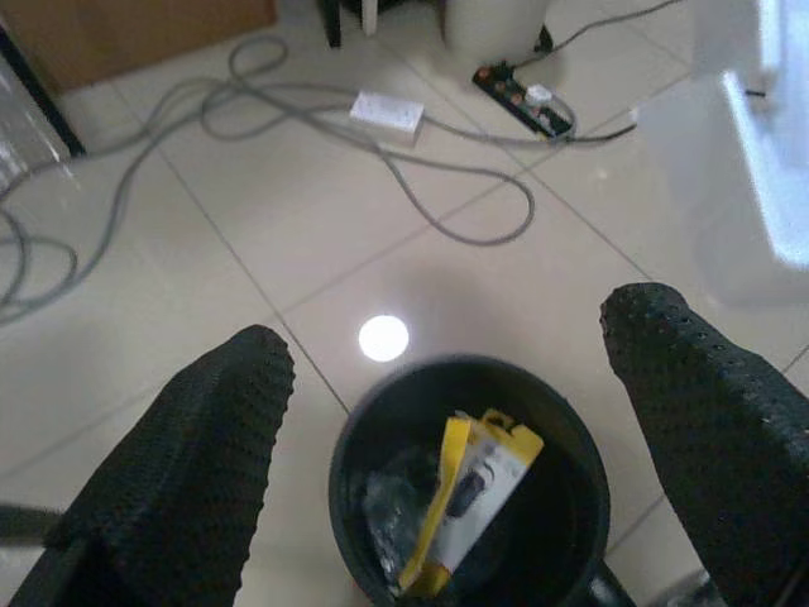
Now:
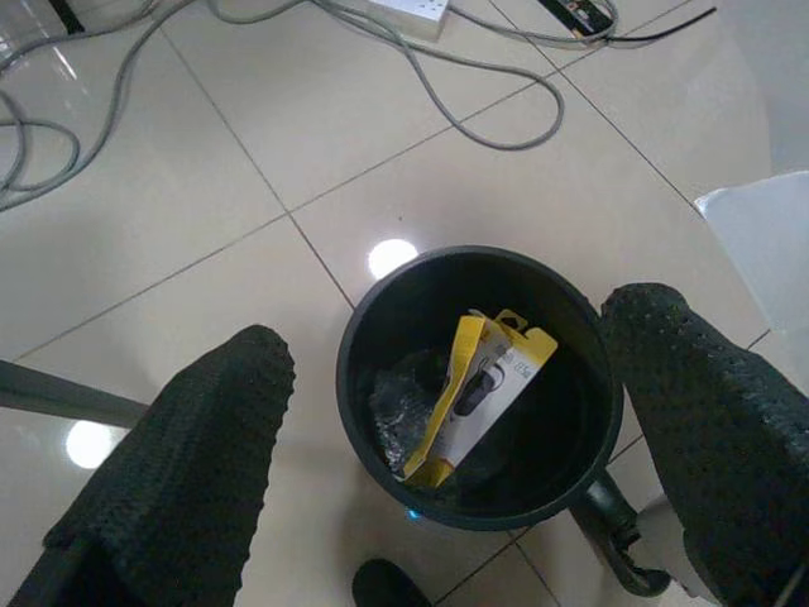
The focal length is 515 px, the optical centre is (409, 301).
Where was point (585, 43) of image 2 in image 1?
[549, 144]
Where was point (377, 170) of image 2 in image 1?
[362, 270]
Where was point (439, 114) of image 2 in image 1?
[418, 214]
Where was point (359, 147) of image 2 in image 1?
[345, 249]
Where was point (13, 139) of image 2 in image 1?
[13, 256]
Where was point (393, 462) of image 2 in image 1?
[389, 571]
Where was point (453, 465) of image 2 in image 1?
[449, 571]
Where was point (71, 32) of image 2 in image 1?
[73, 154]
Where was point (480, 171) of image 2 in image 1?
[460, 266]
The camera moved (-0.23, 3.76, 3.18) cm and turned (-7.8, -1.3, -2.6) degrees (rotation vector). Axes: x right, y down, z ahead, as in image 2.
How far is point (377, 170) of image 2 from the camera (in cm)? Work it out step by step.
Same point in image 1: (362, 270)
Lens distortion: small
Without the rotation = (362, 270) rotated by (7.8, 1.3, 2.6) degrees = (376, 197)
Parallax in y = 197 - 170 = 27 px
Pixels from centre = 197 - 301 = -104 px
Depth = (focal length * move down - pixels from centre * move ahead) / parallax = (515 * 3.76 - (-104) * 3.18) / 27 = (1936.4 - (-330.72)) / 27 = 2267.12 / 27 = 84.0 cm
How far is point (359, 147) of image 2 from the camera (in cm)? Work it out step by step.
Same point in image 1: (345, 249)
Lens distortion: small
Without the rotation = (345, 249) rotated by (7.8, 1.3, 2.6) degrees = (360, 174)
Parallax in y = 174 - 147 = 27 px
Pixels from centre = 174 - 301 = -127 px
Depth = (focal length * move down - pixels from centre * move ahead) / parallax = (515 * 3.76 - (-127) * 3.18) / 27 = (1936.4 - (-403.86)) / 27 = 2340.26 / 27 = 86.7 cm
